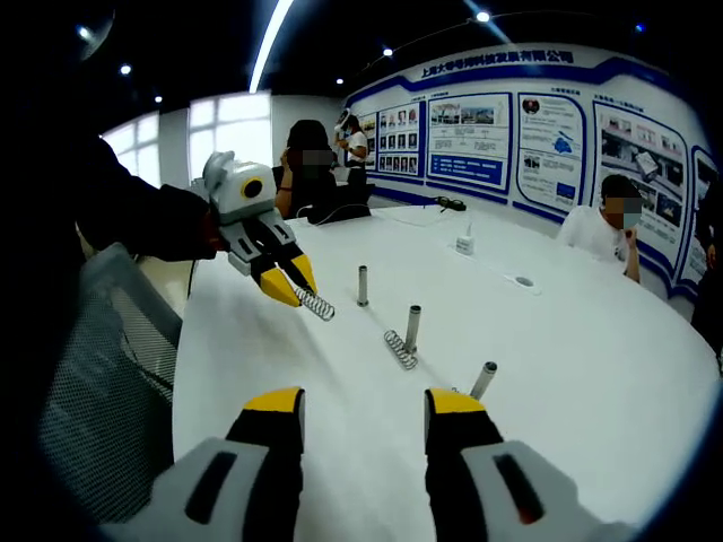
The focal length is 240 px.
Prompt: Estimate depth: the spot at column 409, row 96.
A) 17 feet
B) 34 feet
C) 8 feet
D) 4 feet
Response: C) 8 feet

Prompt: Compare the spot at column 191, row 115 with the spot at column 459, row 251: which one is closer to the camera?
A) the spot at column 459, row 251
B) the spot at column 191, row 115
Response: A) the spot at column 459, row 251

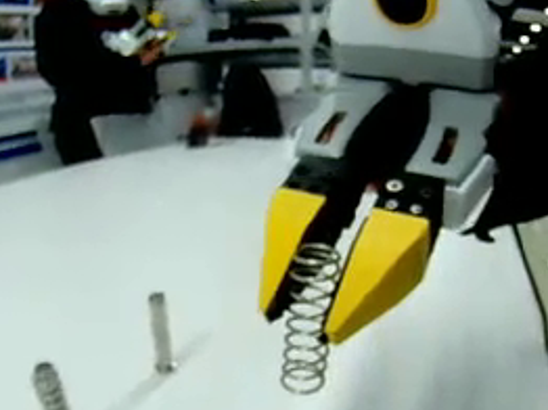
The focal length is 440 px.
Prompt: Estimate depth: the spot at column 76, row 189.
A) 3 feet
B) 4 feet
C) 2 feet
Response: A) 3 feet

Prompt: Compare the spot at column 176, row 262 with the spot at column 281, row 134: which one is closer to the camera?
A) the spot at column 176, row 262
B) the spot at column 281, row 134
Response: A) the spot at column 176, row 262

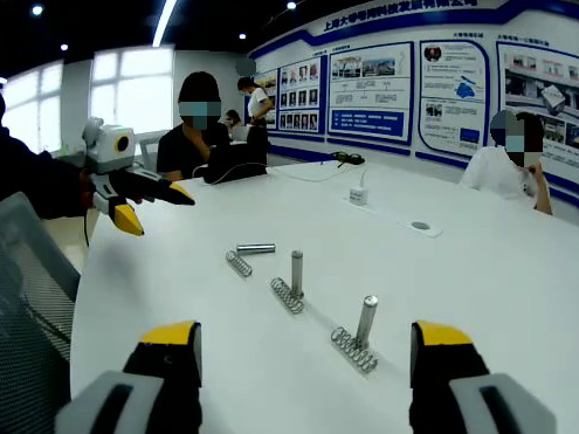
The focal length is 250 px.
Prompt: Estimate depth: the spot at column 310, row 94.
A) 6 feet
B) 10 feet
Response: B) 10 feet

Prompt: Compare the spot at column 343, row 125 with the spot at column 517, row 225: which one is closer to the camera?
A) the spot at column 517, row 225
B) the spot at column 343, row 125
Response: A) the spot at column 517, row 225

